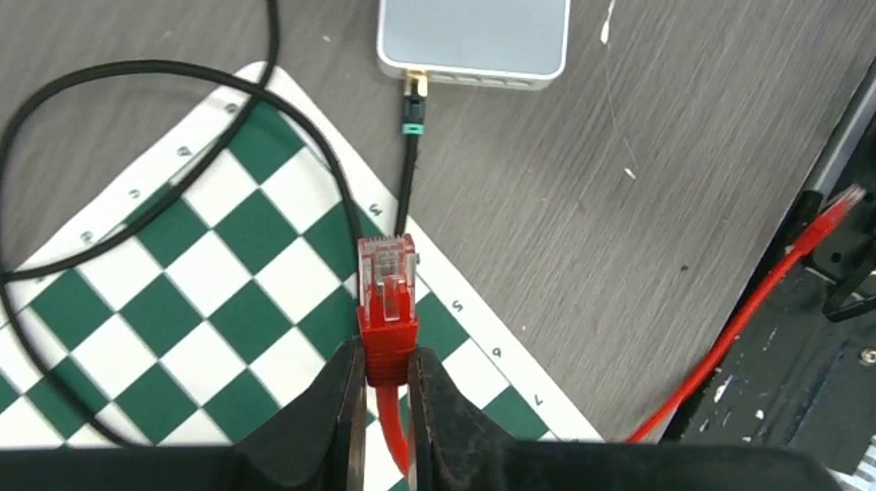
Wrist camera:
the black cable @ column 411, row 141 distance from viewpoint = 329 mm
